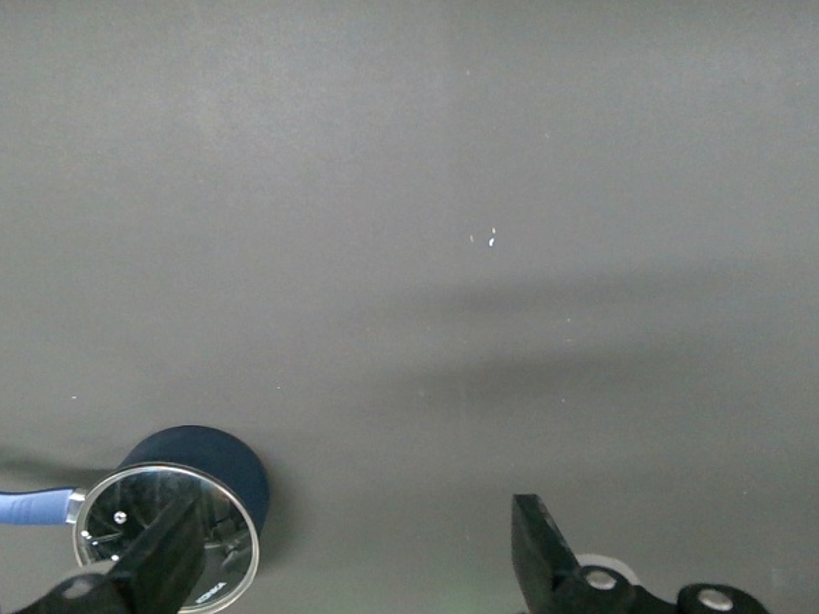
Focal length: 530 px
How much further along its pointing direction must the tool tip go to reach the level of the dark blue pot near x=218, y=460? 34.2 centimetres
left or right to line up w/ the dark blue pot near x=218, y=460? left
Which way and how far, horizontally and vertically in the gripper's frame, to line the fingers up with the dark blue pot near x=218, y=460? 16.0 centimetres left, then 9.5 centimetres down
